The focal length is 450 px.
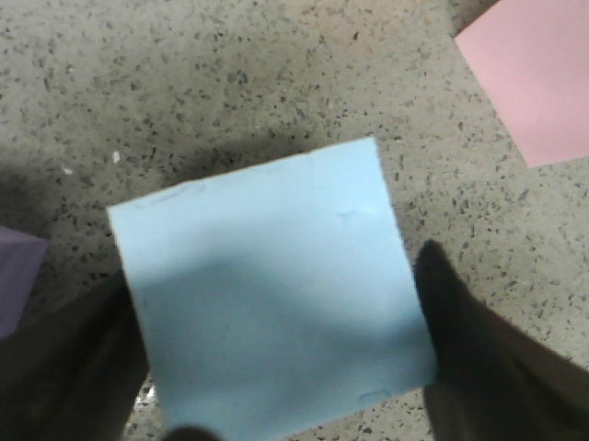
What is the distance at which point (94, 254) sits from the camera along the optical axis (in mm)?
150

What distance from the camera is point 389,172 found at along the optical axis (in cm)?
17.1

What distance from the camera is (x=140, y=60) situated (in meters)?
0.159

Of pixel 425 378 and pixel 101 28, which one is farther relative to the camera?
pixel 101 28

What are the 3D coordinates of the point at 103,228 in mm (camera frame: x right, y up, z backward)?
(-64, -9, -152)

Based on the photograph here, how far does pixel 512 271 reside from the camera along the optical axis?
176 mm

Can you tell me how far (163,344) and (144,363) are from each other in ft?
0.052

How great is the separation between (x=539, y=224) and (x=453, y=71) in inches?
2.73

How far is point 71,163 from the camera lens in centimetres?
15.2

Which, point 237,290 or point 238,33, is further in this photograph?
point 238,33

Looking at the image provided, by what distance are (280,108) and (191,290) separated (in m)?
0.089

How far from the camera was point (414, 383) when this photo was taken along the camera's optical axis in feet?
0.336

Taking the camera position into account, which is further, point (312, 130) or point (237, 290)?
point (312, 130)

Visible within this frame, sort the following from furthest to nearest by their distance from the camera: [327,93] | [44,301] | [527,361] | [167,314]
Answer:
[327,93] → [44,301] → [167,314] → [527,361]

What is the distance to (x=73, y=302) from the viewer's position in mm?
86

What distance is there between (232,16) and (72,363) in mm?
131

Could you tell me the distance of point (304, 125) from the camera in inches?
6.56

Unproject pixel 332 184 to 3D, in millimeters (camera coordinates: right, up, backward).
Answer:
(9, 4, -104)

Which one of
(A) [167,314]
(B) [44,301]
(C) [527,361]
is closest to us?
(C) [527,361]

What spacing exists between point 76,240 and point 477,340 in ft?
0.409

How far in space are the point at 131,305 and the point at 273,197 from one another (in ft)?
0.126

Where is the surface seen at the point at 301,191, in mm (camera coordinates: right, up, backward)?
(1, 2, -103)

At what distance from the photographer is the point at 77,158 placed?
152 mm
